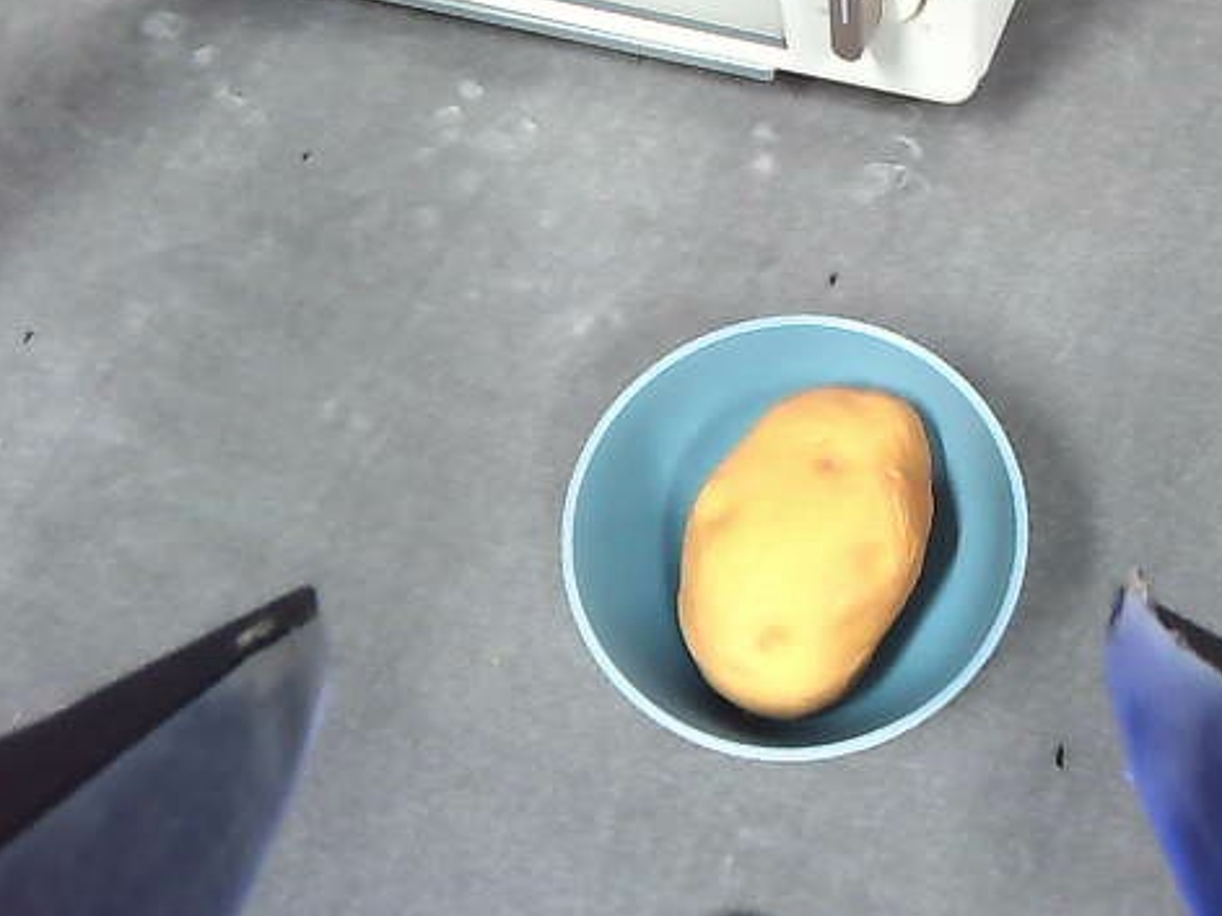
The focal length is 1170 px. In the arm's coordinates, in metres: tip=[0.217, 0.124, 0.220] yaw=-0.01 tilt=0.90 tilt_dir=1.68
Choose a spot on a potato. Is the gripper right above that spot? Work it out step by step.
Potato: pixel (810, 520)
Going straight down, the gripper lands at: (820, 876)
Offset right in the picture ≈ 0.003 m
Offset up in the picture ≈ 0.076 m
Picture right, in the arm's axes = (cos(yaw), sin(yaw)) = (cos(-0.01), sin(-0.01)) = (1.000, -0.010)
Picture up, in the arm's axes = (-sin(yaw), cos(yaw)) = (0.010, 1.000)
Move = offset right × picture right + offset up × picture up = 0.003 × (1.000, -0.010) + 0.076 × (0.010, 1.000) = (0.004, 0.076) m
Goal = tip + move = (0.217, 0.124) + (0.004, 0.076) = (0.221, 0.200) m
Length of the move = √(0.004² + 0.076²) = 0.076 m
Lined up (within 0.02 m)? 0.076 ≥ 0.02, so no
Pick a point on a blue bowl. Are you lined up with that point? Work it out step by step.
Blue bowl: pixel (678, 421)
Going straight down, the gripper lands at: (820, 876)
Offset right in the picture ≈ -0.035 m
Offset up in the picture ≈ 0.119 m
Picture right, in the arm's axes = (cos(yaw), sin(yaw)) = (cos(-0.01), sin(-0.01)) = (1.000, -0.010)
Picture up, in the arm's axes = (-sin(yaw), cos(yaw)) = (0.010, 1.000)
Move = offset right × picture right + offset up × picture up = -0.035 × (1.000, -0.010) + 0.119 × (0.010, 1.000) = (-0.034, 0.119) m
Goal = tip + move = (0.217, 0.124) + (-0.034, 0.119) = (0.183, 0.243) m
Length of the move = √((-0.034)² + 0.119²) = 0.124 m
Lined up (within 0.02 m)? 0.124 ≥ 0.02, so no
